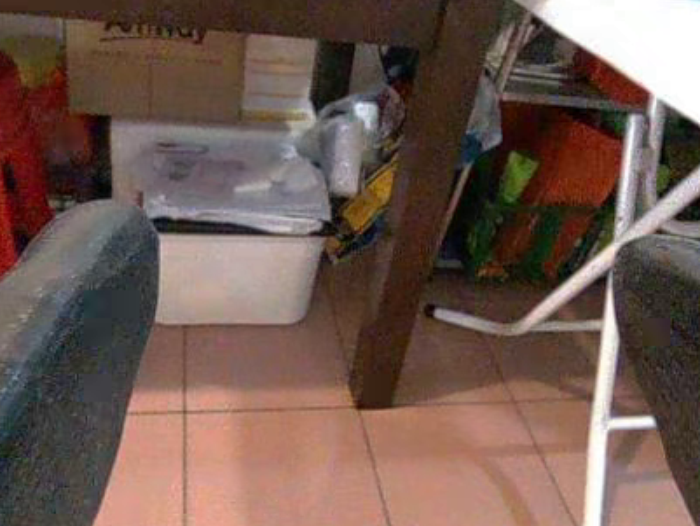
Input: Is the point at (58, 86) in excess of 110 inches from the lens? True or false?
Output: False.
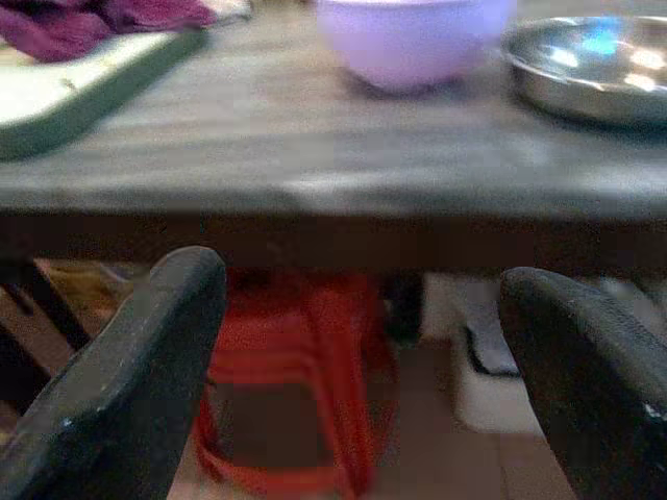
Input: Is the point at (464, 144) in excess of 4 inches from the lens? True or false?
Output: True.
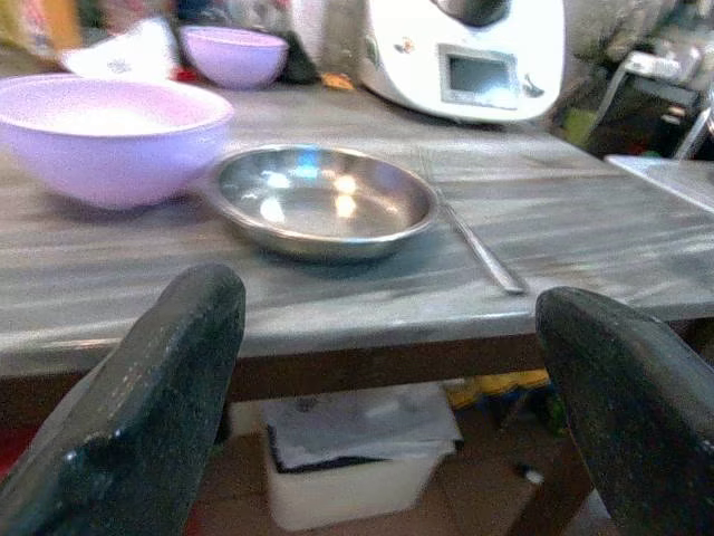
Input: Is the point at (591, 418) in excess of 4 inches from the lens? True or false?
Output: False.
